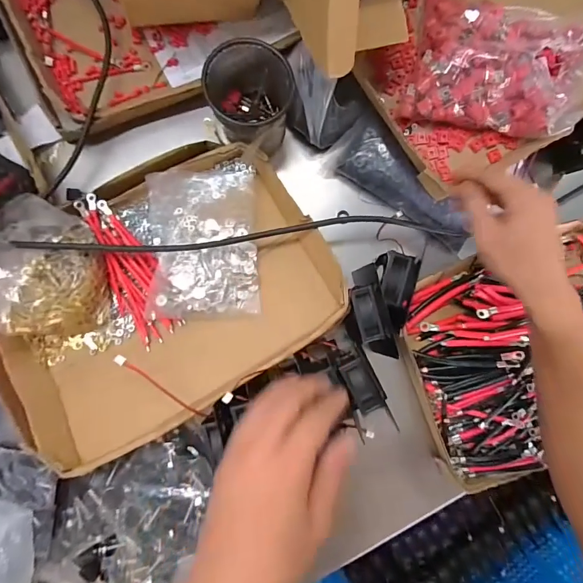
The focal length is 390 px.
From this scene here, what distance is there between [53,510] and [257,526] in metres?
0.298

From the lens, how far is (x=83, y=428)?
42.1cm

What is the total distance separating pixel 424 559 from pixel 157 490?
641 millimetres

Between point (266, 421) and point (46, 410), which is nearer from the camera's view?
point (266, 421)

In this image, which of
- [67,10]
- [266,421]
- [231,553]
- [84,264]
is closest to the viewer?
[231,553]

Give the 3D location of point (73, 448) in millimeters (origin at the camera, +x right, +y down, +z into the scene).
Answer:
(-215, 154, 410)

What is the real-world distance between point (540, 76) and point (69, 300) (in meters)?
0.544

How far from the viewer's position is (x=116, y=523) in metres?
0.429

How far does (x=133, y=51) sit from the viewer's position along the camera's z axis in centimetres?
44.7

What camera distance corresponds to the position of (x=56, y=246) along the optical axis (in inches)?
16.07

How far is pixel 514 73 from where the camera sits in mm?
394

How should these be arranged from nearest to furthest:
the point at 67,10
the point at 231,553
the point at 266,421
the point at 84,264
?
the point at 231,553
the point at 266,421
the point at 84,264
the point at 67,10

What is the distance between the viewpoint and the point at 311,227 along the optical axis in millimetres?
427

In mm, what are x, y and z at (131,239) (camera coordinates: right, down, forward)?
(-173, -58, 435)

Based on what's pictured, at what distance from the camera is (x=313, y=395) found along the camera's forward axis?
0.981 ft

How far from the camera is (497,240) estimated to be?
0.319 m

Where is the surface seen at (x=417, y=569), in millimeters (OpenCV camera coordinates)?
(252, 549, 799)

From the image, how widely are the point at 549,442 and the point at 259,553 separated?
270mm

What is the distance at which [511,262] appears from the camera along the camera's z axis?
1.026ft

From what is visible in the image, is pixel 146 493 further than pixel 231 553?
Yes

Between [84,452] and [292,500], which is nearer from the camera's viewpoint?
[292,500]

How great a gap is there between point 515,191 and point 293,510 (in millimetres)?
288

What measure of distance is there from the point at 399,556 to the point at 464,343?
22.94 inches
